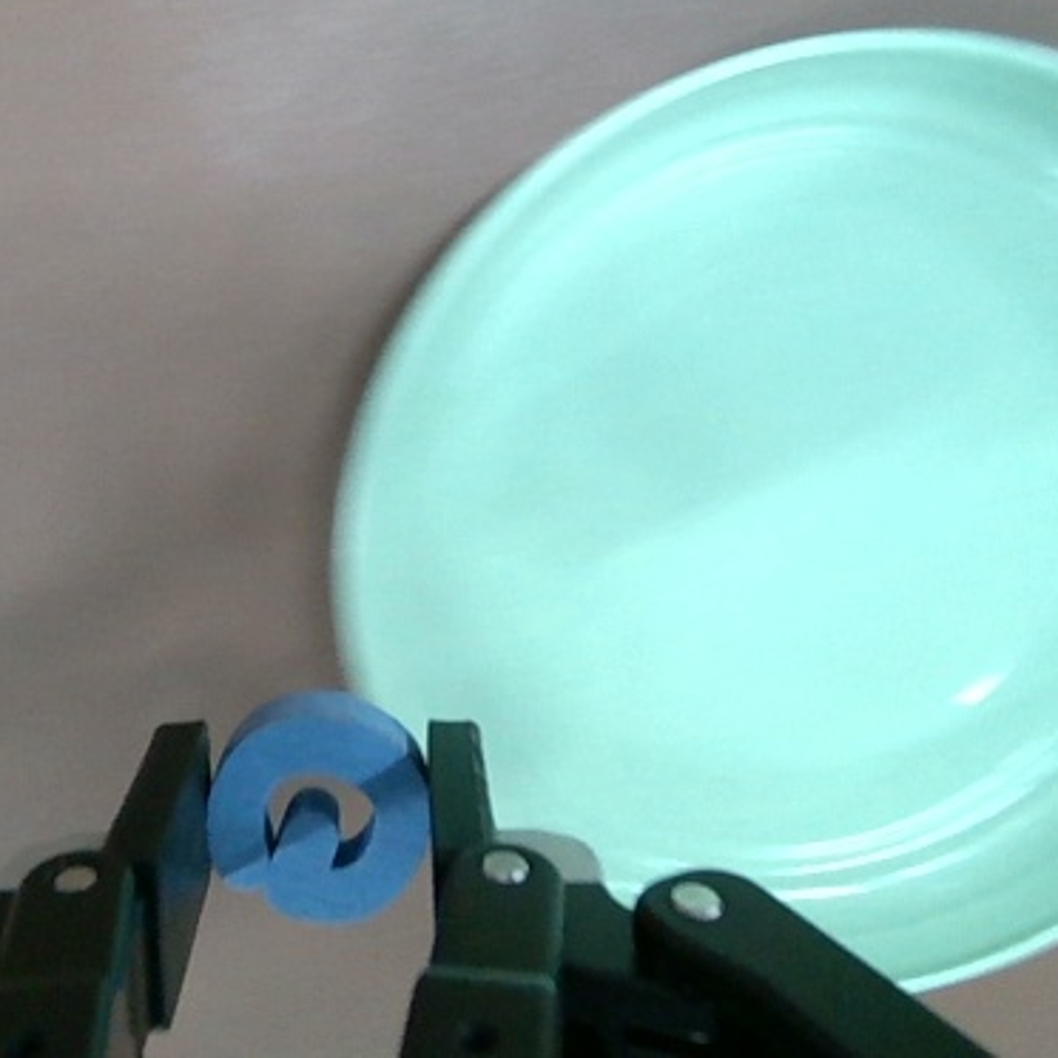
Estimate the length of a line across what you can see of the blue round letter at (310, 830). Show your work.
Actual span ~ 3.1 cm
Opposite edges: (271, 902), (378, 708)
Span in the image = sqrt((378 - 271)**2 + (902 - 708)**2) = 222 px
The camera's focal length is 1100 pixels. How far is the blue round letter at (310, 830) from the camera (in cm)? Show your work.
Distance from the camera = focal length * actual span / span in the image = 1100 * 3.1 / 222 = 15.4 cm
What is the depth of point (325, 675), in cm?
24.2
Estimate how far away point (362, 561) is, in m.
0.210
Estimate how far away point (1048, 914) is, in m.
0.232
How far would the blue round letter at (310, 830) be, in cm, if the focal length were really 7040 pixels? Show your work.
Distance from the camera = focal length * actual span / span in the image = 7040 * 3.1 / 222 = 98.3 cm
